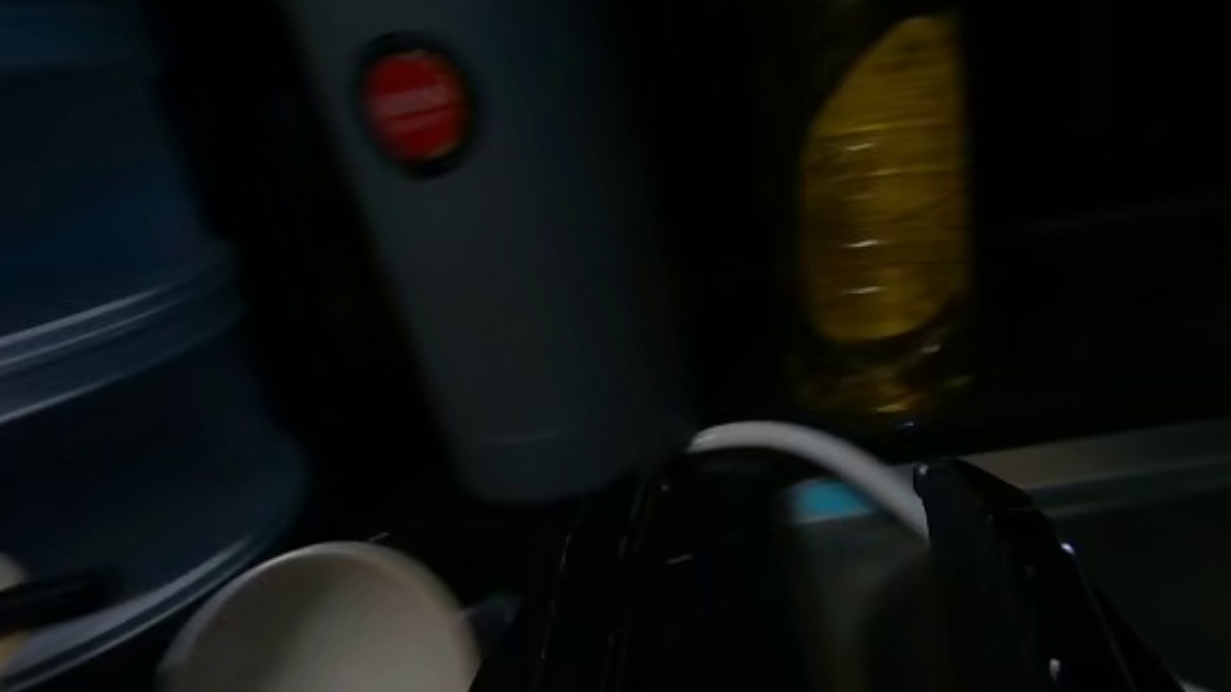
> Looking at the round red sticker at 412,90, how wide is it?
Approximately 3.5 cm
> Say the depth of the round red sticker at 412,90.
Approximately 28.7 cm
